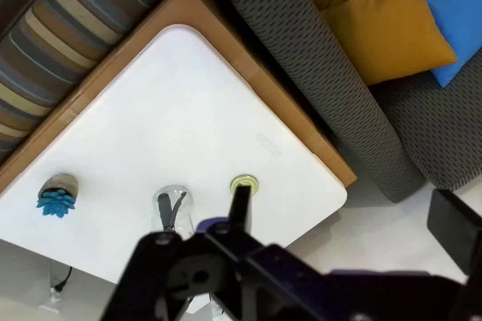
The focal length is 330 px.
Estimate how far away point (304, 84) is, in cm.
72.7
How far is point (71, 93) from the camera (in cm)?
61.4
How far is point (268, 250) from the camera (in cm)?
9.5
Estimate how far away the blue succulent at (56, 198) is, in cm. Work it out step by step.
Actual span ≈ 4.6 cm
Opposite edges: (54, 214), (58, 189)
Span in pixels = √((58 - 54)² + (214 - 189)²) = 25 px
Distance = focal length · actual span / span in pixels = 330 · 4.6 / 25 = 60.7 cm
